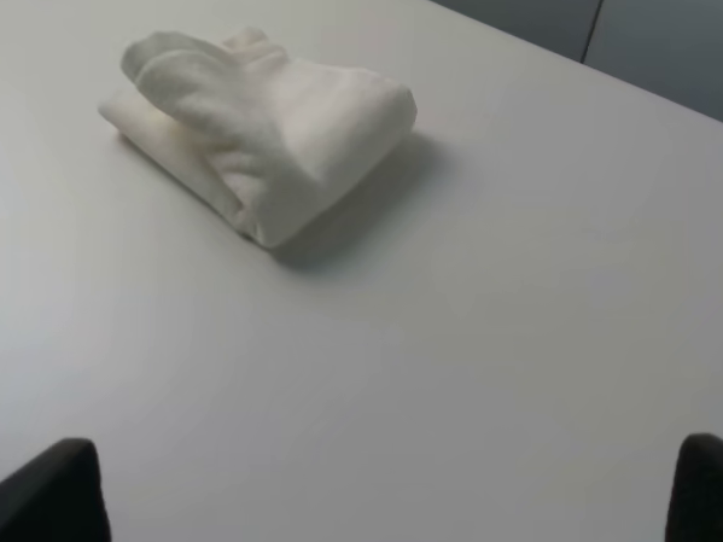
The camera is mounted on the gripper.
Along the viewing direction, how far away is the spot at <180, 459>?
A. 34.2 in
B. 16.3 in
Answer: B. 16.3 in
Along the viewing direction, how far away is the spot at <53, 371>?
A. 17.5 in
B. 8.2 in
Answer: A. 17.5 in
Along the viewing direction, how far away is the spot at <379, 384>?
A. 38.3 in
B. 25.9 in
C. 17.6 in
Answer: C. 17.6 in
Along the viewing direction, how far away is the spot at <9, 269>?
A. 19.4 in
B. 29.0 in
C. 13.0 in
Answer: A. 19.4 in
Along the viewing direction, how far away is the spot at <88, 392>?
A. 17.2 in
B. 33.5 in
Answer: A. 17.2 in
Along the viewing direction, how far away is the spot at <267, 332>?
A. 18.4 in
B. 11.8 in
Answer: A. 18.4 in
